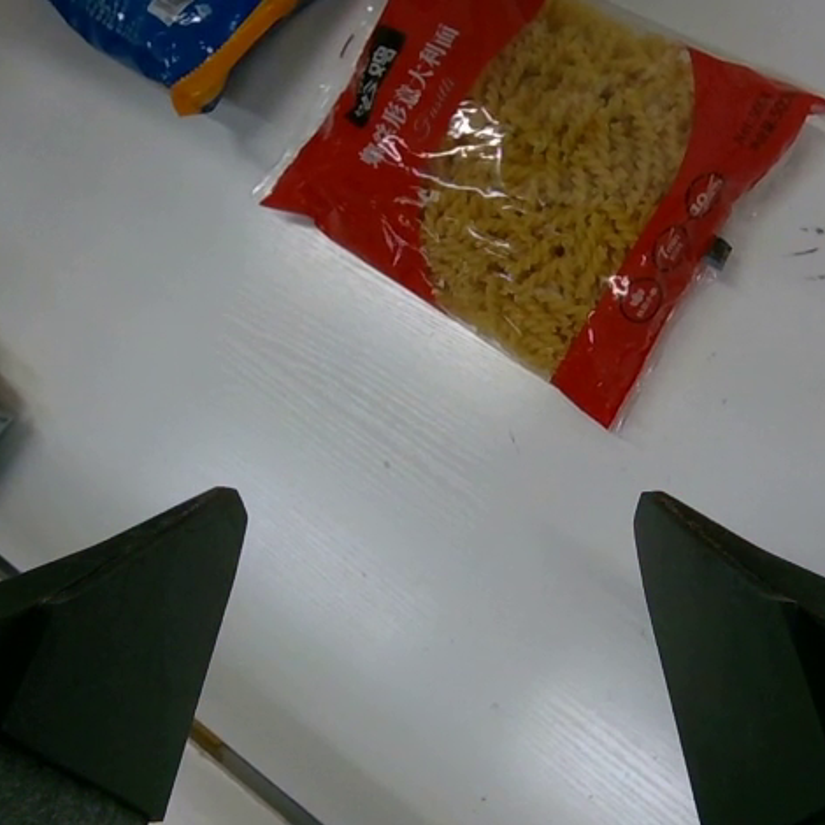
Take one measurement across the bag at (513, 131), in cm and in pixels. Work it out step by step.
Real span: about 19.7 cm
Opposite edges: (369, 38), (703, 255)
Span in pixels = sqrt((703 - 369)^2 + (255 - 38)^2) = 398 px
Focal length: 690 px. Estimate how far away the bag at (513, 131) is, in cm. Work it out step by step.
Distance from the camera = focal length * real span / span in pixels = 690 * 19.7 / 398 = 34.2 cm
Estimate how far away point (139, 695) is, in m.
0.104
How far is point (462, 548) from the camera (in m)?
0.371
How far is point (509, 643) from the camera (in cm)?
36.5
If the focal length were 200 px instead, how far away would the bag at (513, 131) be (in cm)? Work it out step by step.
Distance from the camera = focal length * real span / span in pixels = 200 * 19.7 / 398 = 9.9 cm
